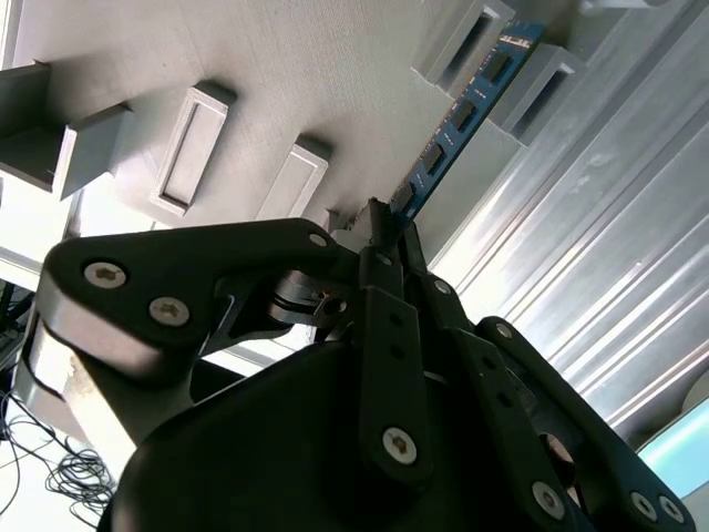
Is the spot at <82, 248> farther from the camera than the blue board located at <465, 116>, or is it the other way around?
blue board located at <465, 116>
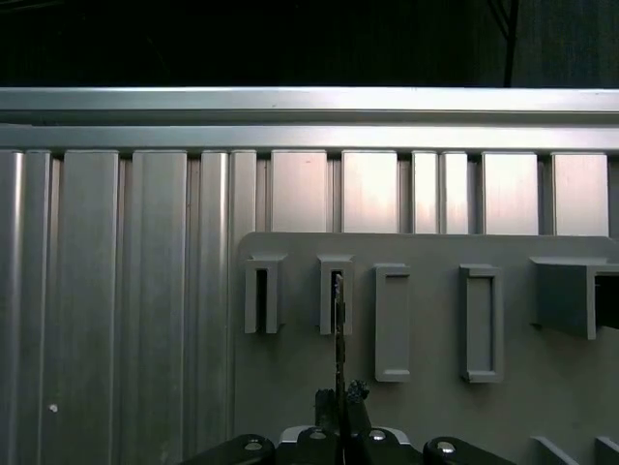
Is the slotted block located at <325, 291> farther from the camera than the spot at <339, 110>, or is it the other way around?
spot at <339, 110>
